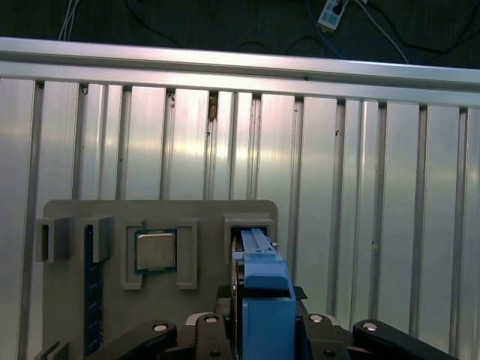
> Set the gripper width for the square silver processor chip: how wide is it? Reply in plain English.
32 millimeters
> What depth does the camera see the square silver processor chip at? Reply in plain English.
About 253 millimeters from the camera.
